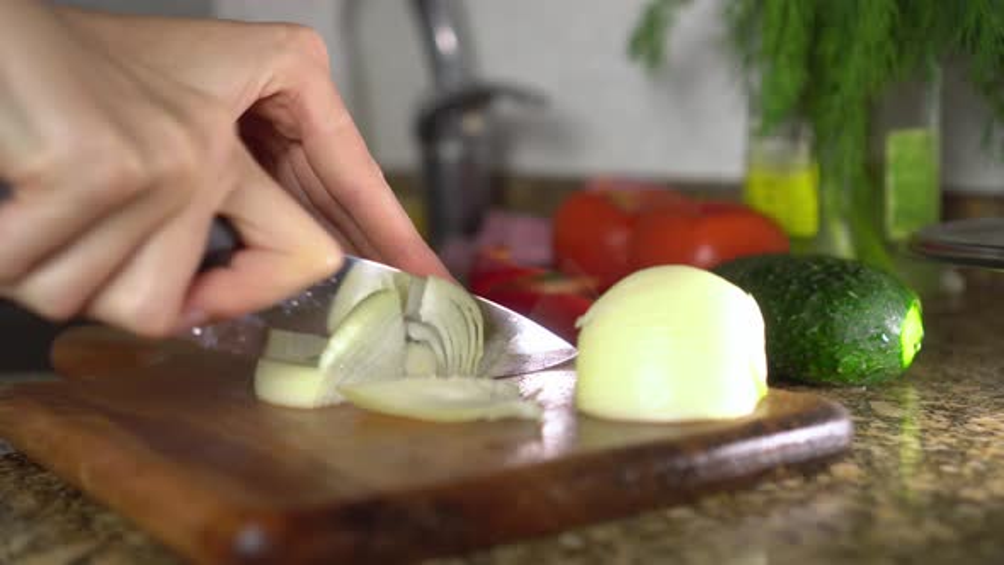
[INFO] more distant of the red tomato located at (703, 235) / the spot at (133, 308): The red tomato located at (703, 235).
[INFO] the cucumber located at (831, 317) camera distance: 740 mm.
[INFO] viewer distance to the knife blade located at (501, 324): 740 mm.
